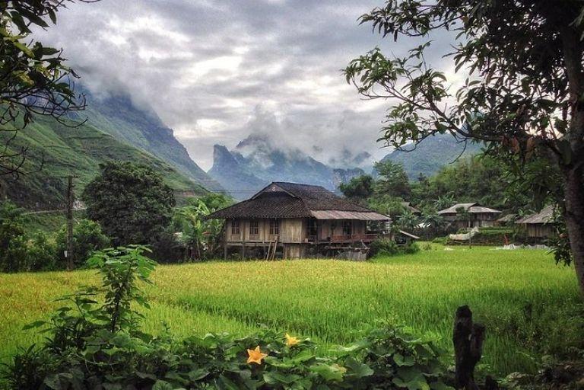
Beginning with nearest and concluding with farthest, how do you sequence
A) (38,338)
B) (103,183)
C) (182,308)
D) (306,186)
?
(38,338) < (182,308) < (103,183) < (306,186)

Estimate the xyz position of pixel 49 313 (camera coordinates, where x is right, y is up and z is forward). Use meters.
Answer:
(-5.02, -2.44, 9.02)

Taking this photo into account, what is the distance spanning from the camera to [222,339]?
3.43 meters

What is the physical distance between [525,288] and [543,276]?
363 centimetres

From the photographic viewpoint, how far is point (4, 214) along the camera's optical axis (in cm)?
2369

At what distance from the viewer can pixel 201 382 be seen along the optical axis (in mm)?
3277

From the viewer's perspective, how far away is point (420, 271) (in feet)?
54.4

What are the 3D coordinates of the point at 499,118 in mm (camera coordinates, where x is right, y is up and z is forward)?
(2672, 986, 5637)

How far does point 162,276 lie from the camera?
56.6 ft

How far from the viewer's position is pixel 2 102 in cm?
342

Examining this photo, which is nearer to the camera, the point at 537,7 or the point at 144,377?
the point at 144,377

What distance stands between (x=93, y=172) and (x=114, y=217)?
58.2 m

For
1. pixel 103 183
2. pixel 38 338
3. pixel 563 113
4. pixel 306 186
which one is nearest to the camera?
pixel 563 113

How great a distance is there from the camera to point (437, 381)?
339 centimetres

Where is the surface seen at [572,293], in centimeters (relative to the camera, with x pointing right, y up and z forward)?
(637, -223, 991)

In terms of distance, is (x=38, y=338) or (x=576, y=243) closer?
(x=576, y=243)

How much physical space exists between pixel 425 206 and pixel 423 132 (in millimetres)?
54588

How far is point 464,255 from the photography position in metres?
26.1

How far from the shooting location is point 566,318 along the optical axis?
6707mm

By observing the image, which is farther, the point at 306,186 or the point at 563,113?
the point at 306,186

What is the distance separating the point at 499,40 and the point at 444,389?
14.8 ft

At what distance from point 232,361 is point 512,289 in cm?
1001

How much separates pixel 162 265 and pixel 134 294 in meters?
22.8
